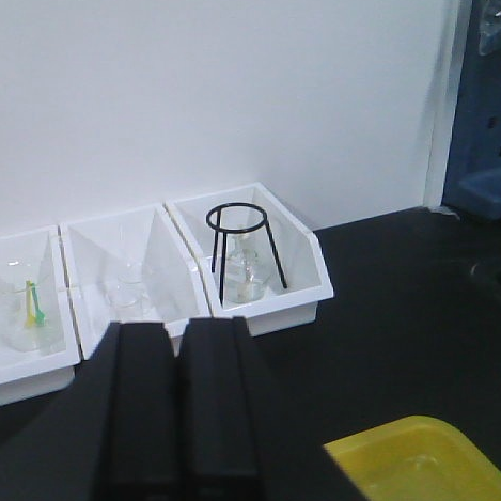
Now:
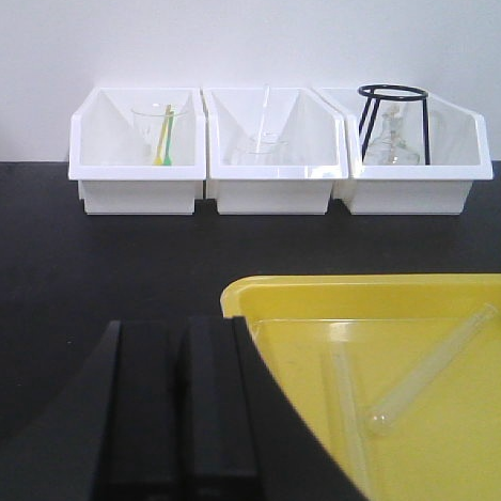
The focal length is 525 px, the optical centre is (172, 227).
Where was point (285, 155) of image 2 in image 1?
[153, 275]
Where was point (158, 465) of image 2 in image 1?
on the gripper
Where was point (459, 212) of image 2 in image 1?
[313, 319]
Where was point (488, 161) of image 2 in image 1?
[327, 280]
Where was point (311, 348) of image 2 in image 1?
out of view
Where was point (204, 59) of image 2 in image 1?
[55, 198]
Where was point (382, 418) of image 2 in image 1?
out of view
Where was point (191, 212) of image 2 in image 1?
[73, 383]
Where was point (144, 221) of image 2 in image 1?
[27, 410]
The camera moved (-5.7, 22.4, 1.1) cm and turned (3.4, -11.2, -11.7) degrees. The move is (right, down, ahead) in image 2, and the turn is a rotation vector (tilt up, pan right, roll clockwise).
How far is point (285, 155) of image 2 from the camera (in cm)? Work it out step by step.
Same point in image 1: (153, 275)
Lens distortion: small
With the camera's turn undone = (153, 275) rotated by (-3.4, 11.2, 11.7) degrees = (243, 313)
Disparity in y = 313 - 155 = 158 px
Pixels from centre = 313 - 227 = 86 px
Depth = (focal length * move down - pixels from centre * move ahead) / disparity = (525 * 22.4 - 86 * 1.1) / 158 = (11760 - 94.6) / 158 = 11665.4 / 158 = 73.8 cm
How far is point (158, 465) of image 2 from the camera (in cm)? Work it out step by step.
Same point in image 1: it moves with the camera, so can't triangulate
Depth ~ 7.5 cm
